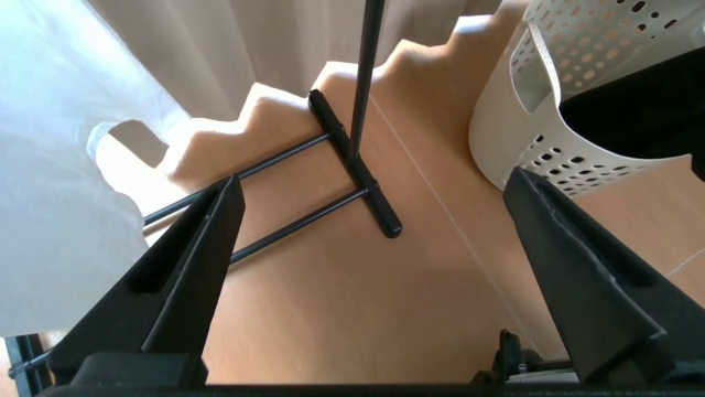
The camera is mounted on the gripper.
How far is the surface at x=353, y=224 from me, looking through this camera? Tell me briefly.
The camera is 83.1 centimeters from the surface at x=353, y=224.

I want to know how far the surface at x=109, y=45 is from the camera. Tell me briefly.
Close to 34.3 centimeters.

Which one is closer to the lens, the surface at x=133, y=84 or the surface at x=627, y=222, in this image? Tell me briefly.
The surface at x=133, y=84 is closer.

Checking: how far is the surface at x=246, y=126 from my camera right now? Tell me briefly.
Close to 90.5 centimeters.

What's the as-the-crow-flies distance from the surface at x=109, y=45 to the surface at x=246, y=126? Tell me briefly.
Somewhere around 56.4 centimeters.

What distance is the surface at x=692, y=263 from the camera at? Tell me briefly.
About 83.6 centimeters from the camera.

